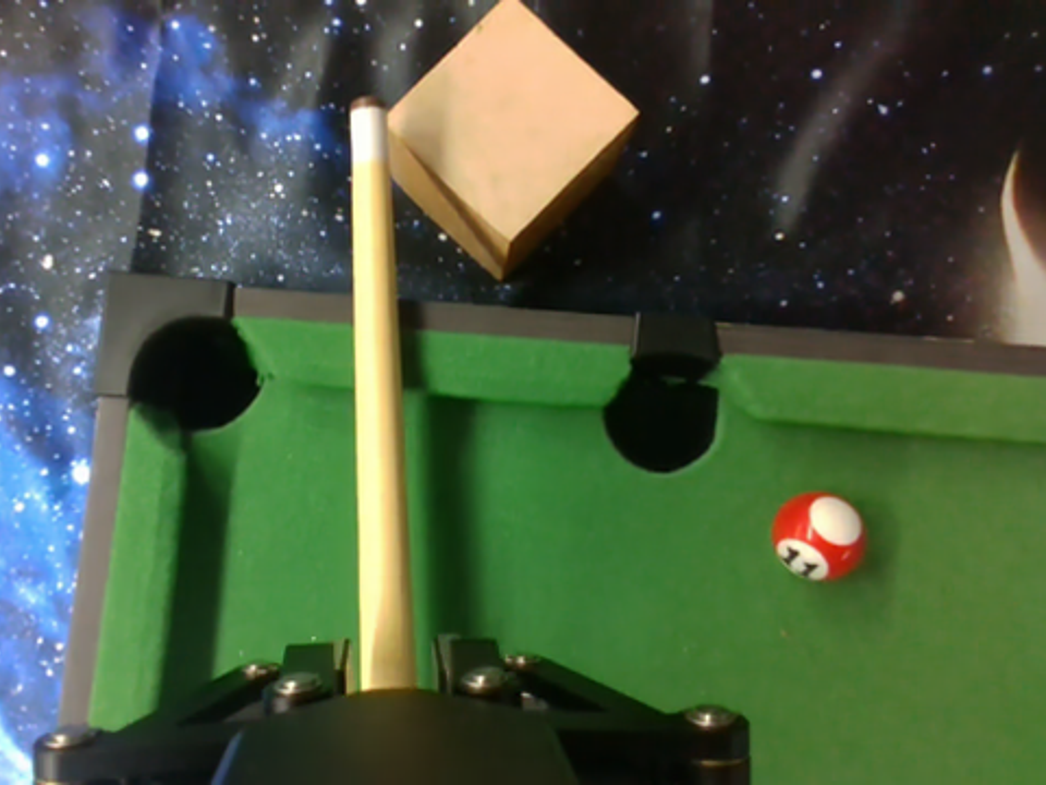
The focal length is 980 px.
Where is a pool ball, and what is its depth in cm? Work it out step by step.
Pixel: (818, 530)
Opposite edges: (818, 493), (818, 581)
Size in the image = 581 - 493 = 88 px
Actual size ≈ 2.4 cm
Depth = focal length × actual size / size in the image = 980 × 2.4 / 88 = 26.7 cm
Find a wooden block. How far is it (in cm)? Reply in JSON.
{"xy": [513, 127], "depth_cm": 30.7}
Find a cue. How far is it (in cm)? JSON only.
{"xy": [386, 424], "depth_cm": 23.5}
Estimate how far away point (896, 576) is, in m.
0.292
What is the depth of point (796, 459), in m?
0.297
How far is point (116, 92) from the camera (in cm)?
37.2
